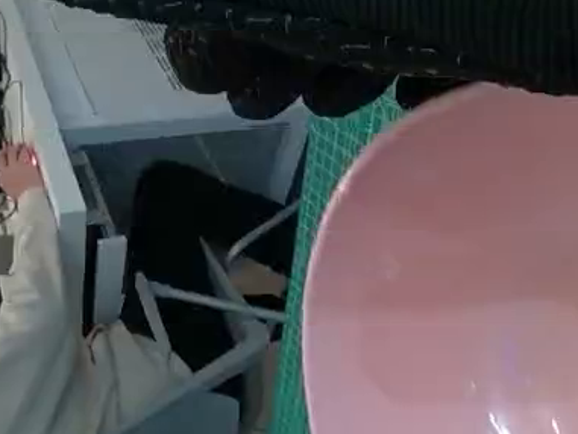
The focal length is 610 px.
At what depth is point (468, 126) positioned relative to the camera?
0.385 ft

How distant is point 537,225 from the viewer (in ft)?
0.455

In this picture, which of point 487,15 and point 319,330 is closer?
point 487,15

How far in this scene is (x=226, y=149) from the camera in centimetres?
139.1

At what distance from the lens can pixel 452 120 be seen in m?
0.115

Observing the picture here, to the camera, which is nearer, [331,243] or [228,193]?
[331,243]

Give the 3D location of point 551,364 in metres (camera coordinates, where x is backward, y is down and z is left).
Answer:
(-0.157, 0.036, -0.065)

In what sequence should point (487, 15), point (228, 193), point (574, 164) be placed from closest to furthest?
1. point (487, 15)
2. point (574, 164)
3. point (228, 193)

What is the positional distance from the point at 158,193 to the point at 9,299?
1.472 ft

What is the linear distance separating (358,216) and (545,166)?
0.039m

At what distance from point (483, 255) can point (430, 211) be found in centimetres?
2.0

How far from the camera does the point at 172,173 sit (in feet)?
4.370

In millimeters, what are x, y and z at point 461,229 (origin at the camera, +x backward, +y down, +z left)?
(-142, 3, -39)

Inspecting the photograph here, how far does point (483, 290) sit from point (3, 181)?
3.173 ft

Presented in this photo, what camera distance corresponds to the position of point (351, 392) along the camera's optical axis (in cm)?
15.7

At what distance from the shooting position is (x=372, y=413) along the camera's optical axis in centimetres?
15.9

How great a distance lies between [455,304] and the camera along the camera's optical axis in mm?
153

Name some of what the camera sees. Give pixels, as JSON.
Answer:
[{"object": "seated person", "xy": [9, 419]}]
